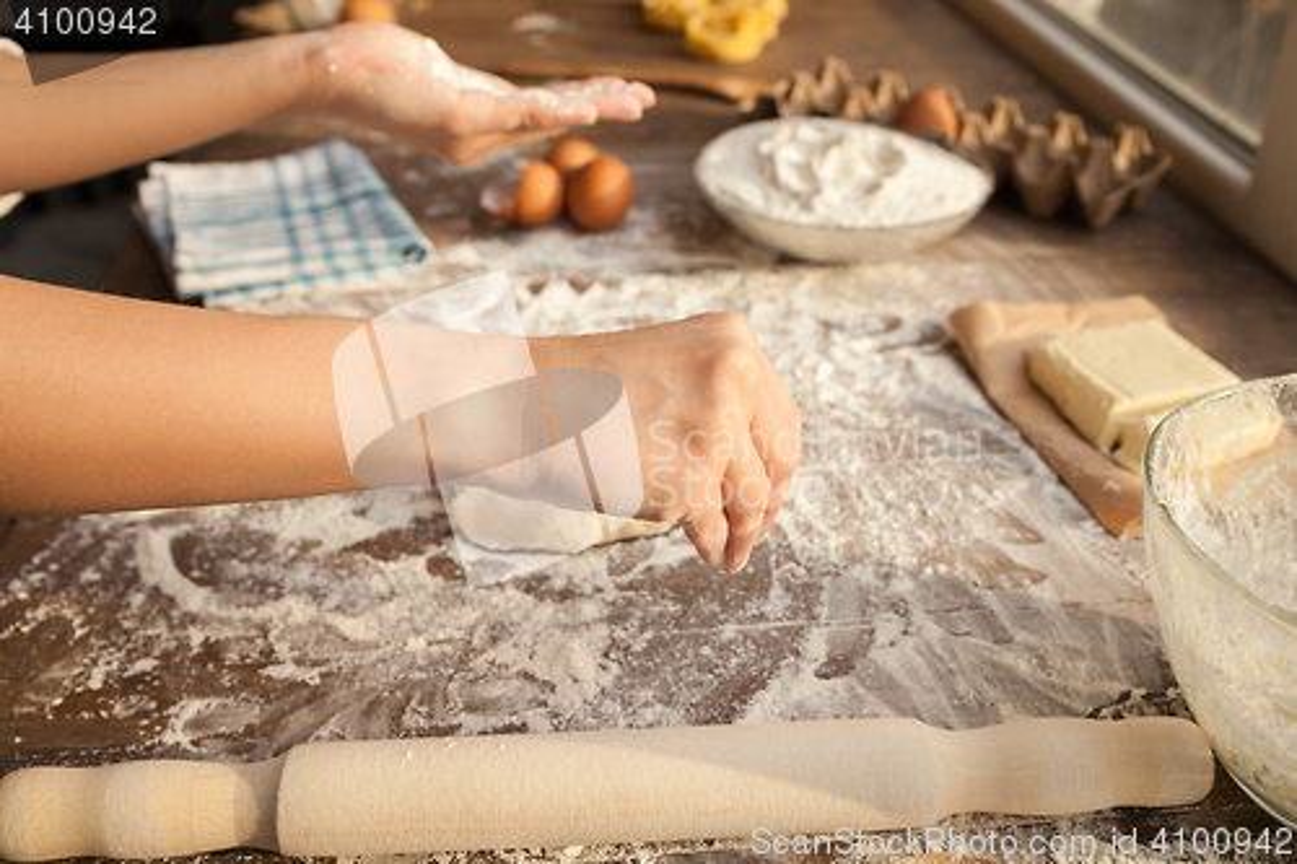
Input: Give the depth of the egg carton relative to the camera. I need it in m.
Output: The egg carton sits about 0.925 metres away.
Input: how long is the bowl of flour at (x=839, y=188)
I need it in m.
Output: I'd put the bowl of flour at (x=839, y=188) at 0.186 metres.
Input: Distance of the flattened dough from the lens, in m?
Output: It's about 0.640 metres away.
